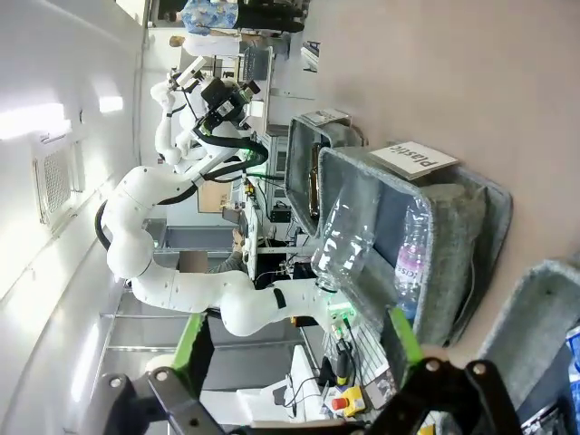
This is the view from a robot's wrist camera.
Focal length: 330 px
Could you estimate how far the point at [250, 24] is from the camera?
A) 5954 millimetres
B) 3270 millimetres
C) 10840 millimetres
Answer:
B
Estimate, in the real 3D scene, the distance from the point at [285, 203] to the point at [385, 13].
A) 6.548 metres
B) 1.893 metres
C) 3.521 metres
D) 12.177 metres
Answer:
B
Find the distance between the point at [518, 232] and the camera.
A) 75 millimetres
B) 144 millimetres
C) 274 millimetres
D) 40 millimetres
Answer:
C
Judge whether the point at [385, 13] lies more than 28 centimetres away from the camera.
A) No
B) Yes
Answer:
B
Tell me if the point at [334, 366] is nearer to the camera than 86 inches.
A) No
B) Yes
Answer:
B
